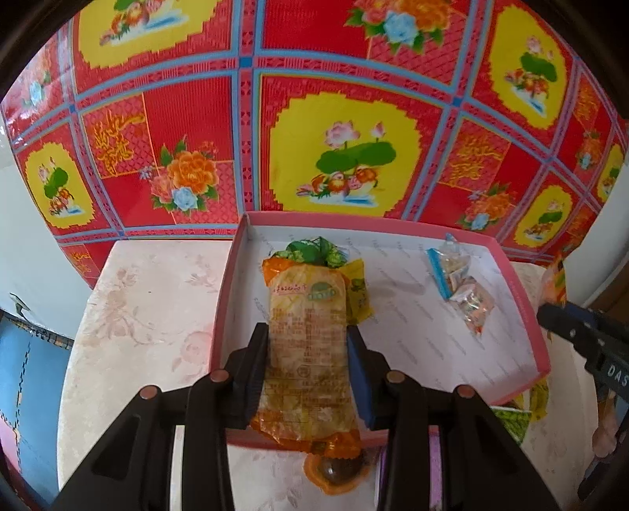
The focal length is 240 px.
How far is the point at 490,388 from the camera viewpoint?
140mm

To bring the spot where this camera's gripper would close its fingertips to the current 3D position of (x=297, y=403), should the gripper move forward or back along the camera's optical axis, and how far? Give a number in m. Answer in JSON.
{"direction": "back", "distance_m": 0.039}

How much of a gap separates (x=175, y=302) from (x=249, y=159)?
0.122m

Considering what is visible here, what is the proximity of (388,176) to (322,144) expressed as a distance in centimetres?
6.0

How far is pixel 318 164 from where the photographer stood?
16.6 cm

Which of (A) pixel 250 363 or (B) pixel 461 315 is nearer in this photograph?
(A) pixel 250 363

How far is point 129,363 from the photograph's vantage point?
130 millimetres

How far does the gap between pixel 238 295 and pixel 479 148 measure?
9.19 inches

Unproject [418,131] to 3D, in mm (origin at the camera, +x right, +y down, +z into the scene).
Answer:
(84, -100, 141)

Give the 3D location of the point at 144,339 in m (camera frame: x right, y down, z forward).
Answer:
(-0.119, 0.053, 0.145)

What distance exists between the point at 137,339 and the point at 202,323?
0.184ft

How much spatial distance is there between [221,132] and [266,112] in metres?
0.034

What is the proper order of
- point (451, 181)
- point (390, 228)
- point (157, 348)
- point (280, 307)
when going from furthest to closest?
1. point (390, 228)
2. point (451, 181)
3. point (157, 348)
4. point (280, 307)

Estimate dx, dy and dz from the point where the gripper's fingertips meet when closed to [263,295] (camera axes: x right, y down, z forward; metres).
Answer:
(-0.031, -0.014, 0.048)

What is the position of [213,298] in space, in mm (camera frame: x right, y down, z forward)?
(-70, 24, 176)

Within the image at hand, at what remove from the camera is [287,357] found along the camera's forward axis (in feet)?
0.334

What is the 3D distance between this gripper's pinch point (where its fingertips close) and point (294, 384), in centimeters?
3.9

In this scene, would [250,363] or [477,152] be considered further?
[477,152]

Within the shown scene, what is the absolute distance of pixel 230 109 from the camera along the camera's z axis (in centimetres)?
12.8

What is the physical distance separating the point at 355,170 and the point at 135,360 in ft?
0.716

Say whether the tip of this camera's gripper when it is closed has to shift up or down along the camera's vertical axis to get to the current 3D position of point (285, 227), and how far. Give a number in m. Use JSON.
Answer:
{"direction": "up", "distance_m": 0.070}

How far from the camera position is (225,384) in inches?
2.76

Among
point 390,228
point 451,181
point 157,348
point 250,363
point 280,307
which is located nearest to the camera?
point 250,363

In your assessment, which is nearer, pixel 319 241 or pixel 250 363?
pixel 250 363

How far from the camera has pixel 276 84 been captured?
0.386ft

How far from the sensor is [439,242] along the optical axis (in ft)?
0.736

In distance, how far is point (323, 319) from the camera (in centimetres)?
11.0
